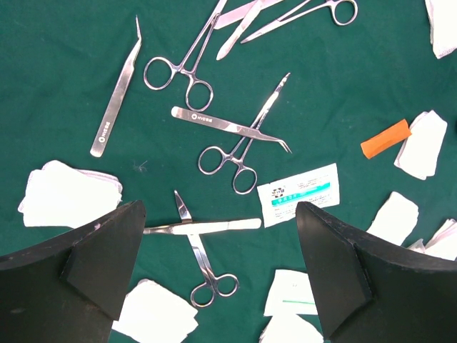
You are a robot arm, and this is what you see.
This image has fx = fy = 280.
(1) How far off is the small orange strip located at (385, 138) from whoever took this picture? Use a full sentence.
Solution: The small orange strip located at (385, 138) lies at roughly 31.4 cm from the camera.
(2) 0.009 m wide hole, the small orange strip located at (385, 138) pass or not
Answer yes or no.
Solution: no
